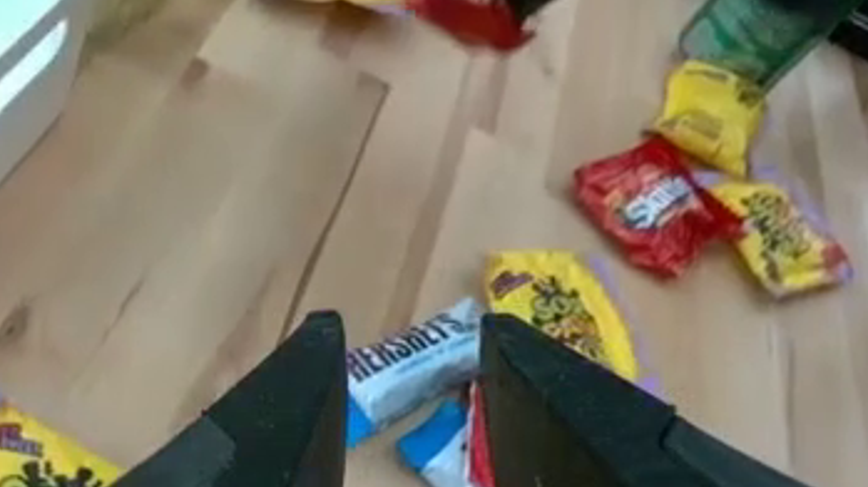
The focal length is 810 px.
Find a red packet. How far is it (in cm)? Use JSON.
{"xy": [642, 197], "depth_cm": 39.5}
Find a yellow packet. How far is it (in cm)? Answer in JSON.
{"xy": [710, 122], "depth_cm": 44.7}
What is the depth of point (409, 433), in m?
0.284
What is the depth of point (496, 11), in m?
0.328
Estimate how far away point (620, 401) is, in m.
0.078
